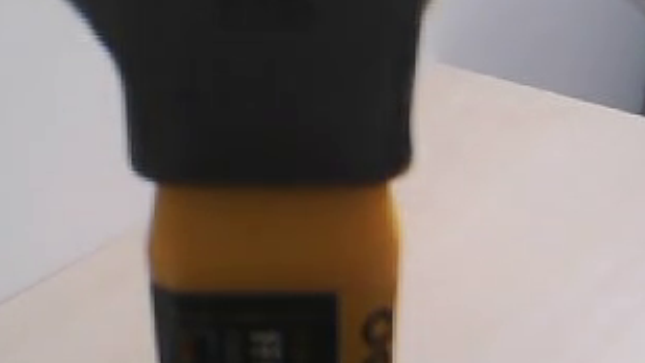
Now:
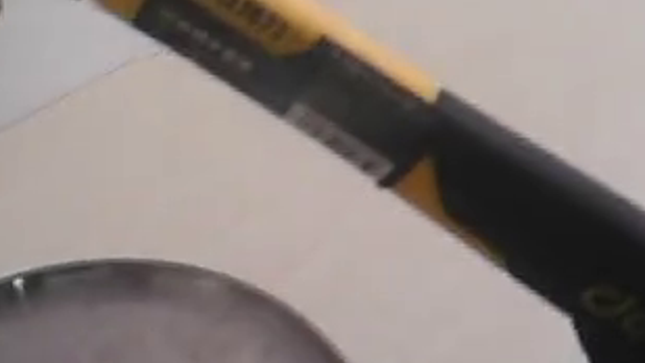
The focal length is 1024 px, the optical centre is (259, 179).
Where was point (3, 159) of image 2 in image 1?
out of view
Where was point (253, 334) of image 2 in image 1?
out of view
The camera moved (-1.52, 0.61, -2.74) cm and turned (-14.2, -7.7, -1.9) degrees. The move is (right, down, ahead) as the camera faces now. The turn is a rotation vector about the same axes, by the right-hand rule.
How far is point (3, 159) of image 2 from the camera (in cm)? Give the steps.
Same point in image 1: out of view, so can't triangulate
Depth ≈ 60.5 cm
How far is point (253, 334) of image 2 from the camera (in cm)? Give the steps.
Same point in image 1: out of view, so can't triangulate
Depth ≈ 47.8 cm
